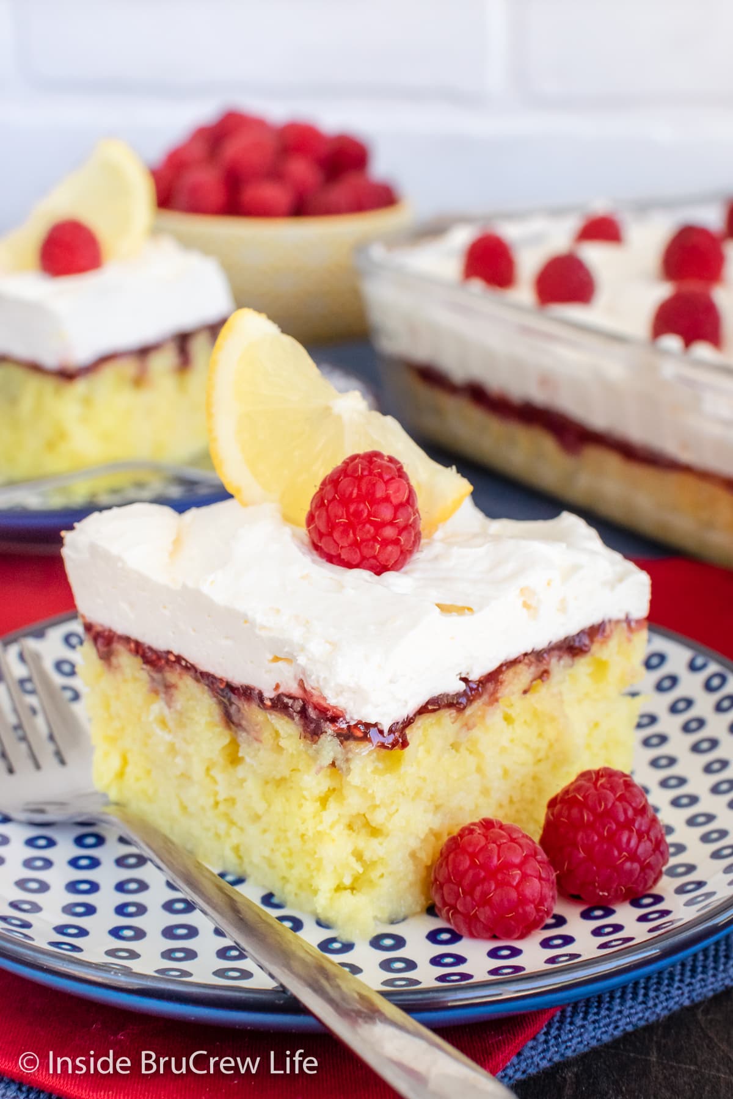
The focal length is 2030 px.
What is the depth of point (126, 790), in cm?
40.0
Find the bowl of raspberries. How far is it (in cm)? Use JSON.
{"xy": [279, 215], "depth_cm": 67.0}
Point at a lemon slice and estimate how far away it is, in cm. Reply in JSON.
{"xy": [301, 425], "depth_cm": 38.7}
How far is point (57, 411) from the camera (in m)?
0.570
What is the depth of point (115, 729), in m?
0.401
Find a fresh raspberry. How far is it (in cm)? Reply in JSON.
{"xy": [603, 837], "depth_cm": 35.6}
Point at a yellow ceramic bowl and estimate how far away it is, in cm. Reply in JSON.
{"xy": [292, 264], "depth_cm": 66.7}
